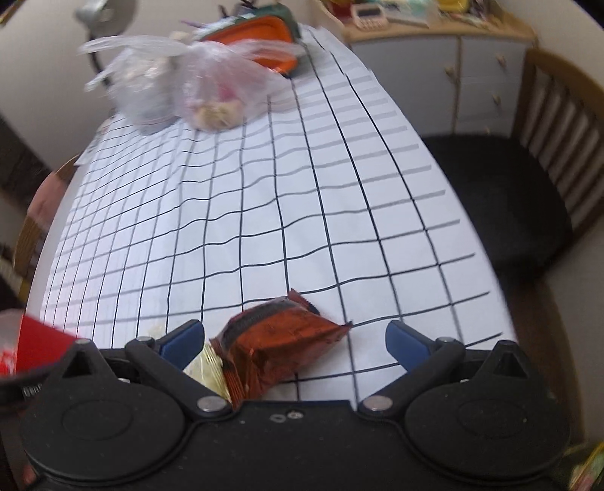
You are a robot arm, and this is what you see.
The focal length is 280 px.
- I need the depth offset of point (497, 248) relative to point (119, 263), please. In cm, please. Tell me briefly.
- Estimated 16.4 centimetres.
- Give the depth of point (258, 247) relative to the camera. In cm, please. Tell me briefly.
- Looks like 28.7 centimetres.
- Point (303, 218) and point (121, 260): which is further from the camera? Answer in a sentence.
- The more distant is point (121, 260).
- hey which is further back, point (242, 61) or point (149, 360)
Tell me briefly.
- Point (242, 61).
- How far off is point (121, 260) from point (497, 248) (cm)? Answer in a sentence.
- That's roughly 71.1 centimetres.
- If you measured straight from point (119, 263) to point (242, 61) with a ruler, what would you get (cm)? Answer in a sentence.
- I get 33.7 centimetres.
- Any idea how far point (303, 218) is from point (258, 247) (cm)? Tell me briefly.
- Just about 5.5 centimetres.
